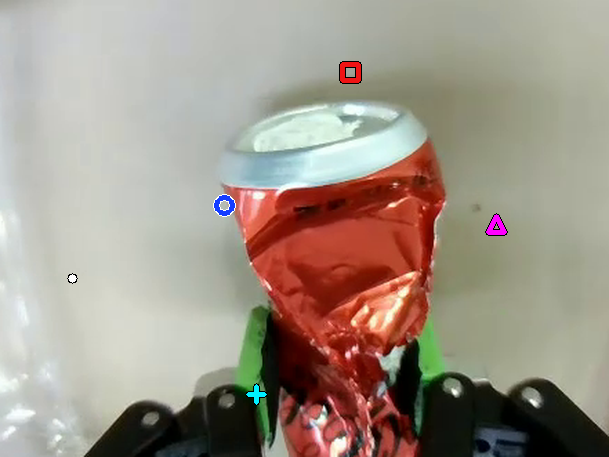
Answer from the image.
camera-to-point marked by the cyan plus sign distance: 109 mm.
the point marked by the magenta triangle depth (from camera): 158 mm.
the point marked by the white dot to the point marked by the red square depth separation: 37 mm.
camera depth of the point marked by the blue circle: 161 mm.
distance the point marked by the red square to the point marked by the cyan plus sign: 91 mm.
